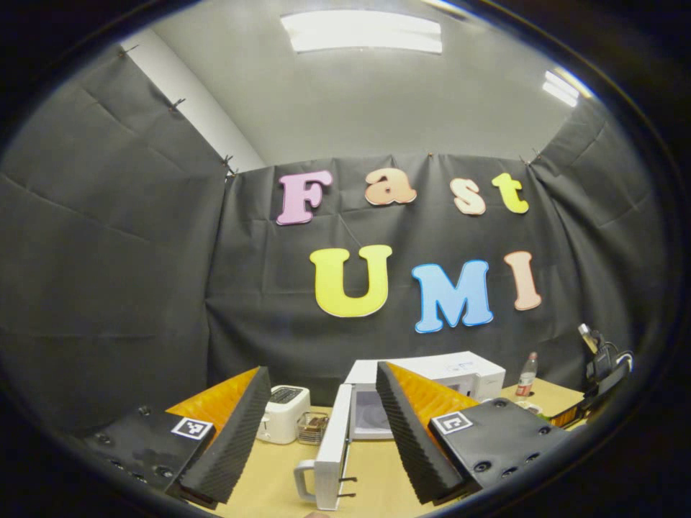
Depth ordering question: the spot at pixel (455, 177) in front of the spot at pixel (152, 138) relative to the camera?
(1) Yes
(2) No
(2)
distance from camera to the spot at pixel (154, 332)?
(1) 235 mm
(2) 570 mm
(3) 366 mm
(2)
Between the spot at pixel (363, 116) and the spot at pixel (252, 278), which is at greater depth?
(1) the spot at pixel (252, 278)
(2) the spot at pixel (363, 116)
(2)
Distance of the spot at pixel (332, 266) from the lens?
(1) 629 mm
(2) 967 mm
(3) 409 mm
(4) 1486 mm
(2)
